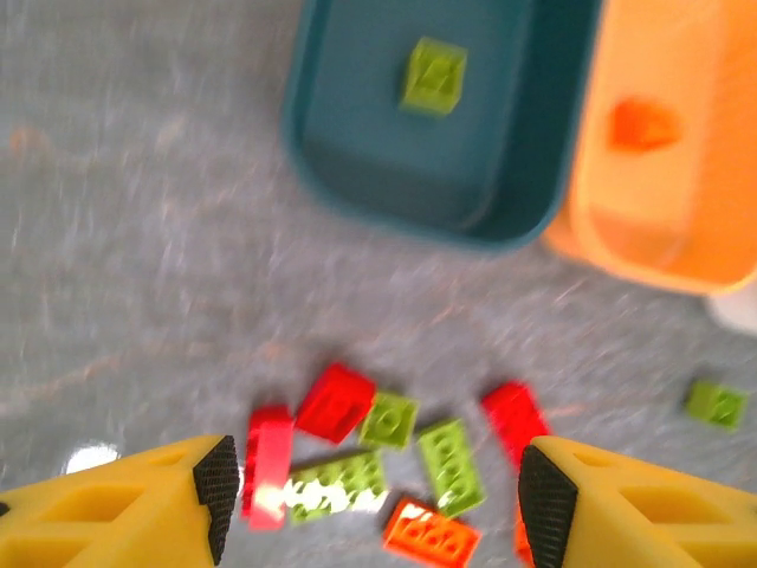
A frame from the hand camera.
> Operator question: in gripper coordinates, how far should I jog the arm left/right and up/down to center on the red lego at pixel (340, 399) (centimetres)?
left: 2 centimetres, then down: 11 centimetres
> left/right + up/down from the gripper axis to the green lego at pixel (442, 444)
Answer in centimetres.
right: 4 centimetres, then down: 16 centimetres
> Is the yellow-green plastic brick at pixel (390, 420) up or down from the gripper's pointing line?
down
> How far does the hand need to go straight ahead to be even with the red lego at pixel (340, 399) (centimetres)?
15 centimetres
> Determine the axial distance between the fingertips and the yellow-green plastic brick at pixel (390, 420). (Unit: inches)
6 inches
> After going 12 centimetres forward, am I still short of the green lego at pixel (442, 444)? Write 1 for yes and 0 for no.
1
